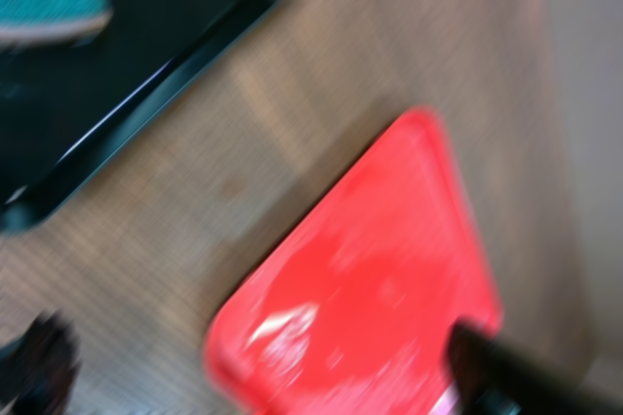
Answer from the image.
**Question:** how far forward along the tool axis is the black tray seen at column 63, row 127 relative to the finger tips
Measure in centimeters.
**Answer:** 13 cm.

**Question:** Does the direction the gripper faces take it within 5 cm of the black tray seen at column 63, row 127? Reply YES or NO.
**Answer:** NO.

